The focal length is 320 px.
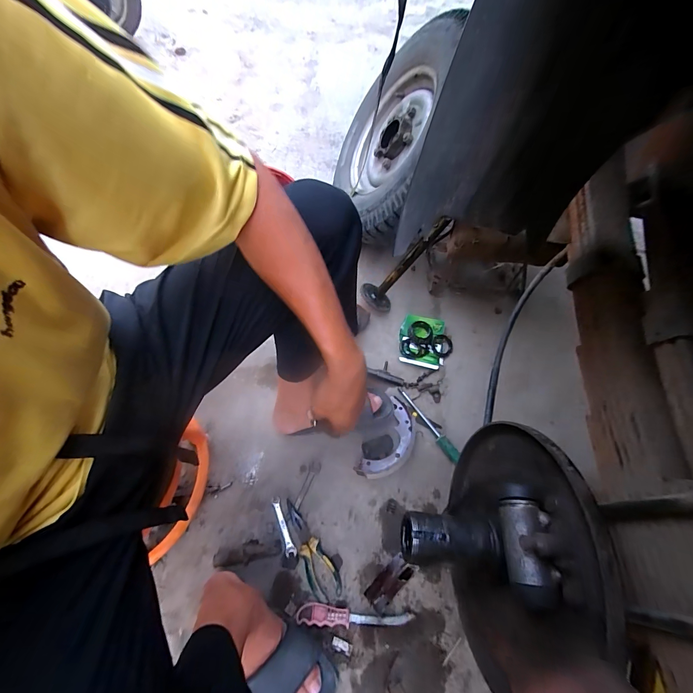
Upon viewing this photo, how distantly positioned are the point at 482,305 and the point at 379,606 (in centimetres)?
78.1

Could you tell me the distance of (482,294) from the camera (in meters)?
0.974

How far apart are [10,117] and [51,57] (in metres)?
0.038

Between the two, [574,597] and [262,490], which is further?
[262,490]

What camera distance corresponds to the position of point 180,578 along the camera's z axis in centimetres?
62.6

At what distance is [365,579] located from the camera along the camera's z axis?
0.630 metres

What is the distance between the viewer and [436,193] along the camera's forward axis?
12.05 inches

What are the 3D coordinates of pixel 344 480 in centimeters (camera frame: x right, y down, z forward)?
(-0.4, 29.8, 71.6)

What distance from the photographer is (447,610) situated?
0.607 metres

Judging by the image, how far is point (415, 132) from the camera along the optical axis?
0.832m

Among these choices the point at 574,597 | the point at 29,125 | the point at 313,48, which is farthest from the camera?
the point at 313,48

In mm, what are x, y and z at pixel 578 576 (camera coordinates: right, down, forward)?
(157, 156, 218)

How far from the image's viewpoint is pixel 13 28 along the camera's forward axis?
0.153 m

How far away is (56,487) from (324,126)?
5.205 feet

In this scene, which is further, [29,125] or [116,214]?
[116,214]

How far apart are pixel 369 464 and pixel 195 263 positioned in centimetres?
52.5

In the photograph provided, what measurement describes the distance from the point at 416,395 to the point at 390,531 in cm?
31.1

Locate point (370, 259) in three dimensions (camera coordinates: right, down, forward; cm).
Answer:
(7.5, -27.7, 102.7)

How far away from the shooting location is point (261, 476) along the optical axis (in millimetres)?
714

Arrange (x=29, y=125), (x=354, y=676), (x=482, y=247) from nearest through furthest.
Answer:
(x=29, y=125) → (x=354, y=676) → (x=482, y=247)

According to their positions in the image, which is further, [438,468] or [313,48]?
[313,48]

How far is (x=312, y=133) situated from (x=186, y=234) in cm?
140.8

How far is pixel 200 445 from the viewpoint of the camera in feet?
2.096
